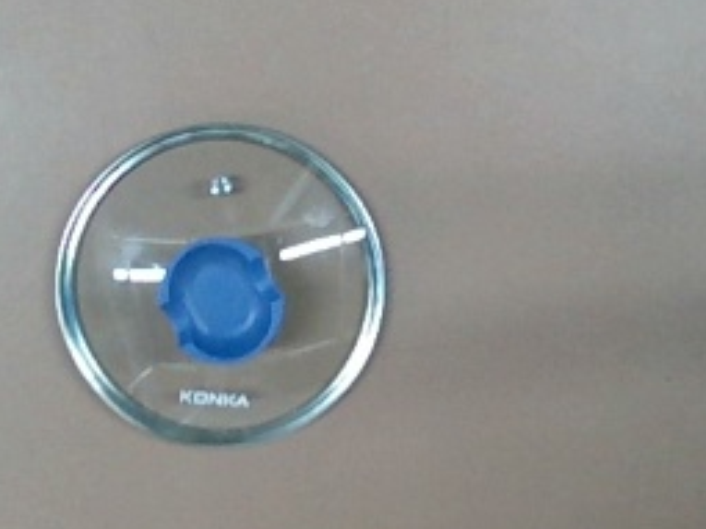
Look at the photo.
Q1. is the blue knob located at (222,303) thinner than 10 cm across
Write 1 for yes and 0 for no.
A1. 1

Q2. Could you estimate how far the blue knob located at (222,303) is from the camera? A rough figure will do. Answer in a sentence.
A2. Seen from the camera, the blue knob located at (222,303) lies at a depth of 51 cm.

